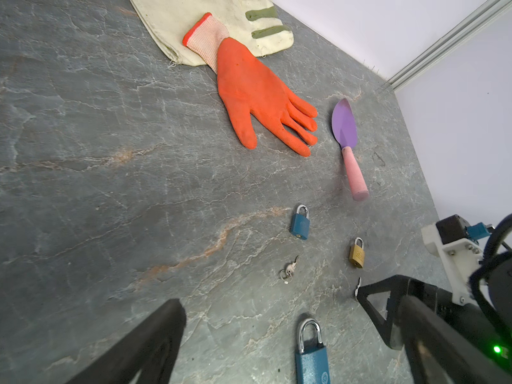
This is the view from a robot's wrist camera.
Sweeping upward from the bottom border of the picture, would the pink handle be reached after the gold padlock?
yes

Should the operator aim the camera further left or right to frame the gold padlock in the middle?
right

Of two statements, 'the gold padlock is left of the centre' and 'the gold padlock is right of the centre', which is true, the second or the first?
the second

Scanning sideways across the image, starting from which edge, right or left, would the pink handle turn up sooner?
right

Someone sees this photo reflected in a mirror. Which half, left or right, should they look at to find the pink handle?
left

